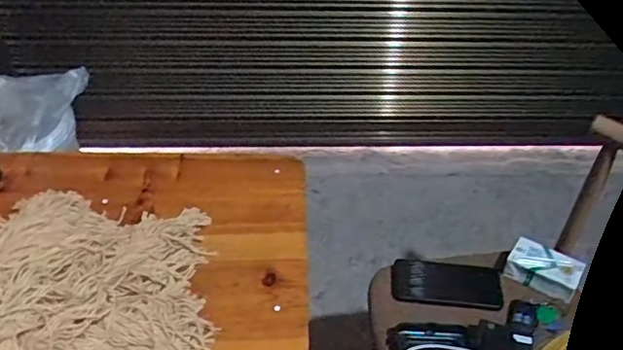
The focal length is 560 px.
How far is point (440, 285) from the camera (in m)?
0.895
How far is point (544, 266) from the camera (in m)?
0.879
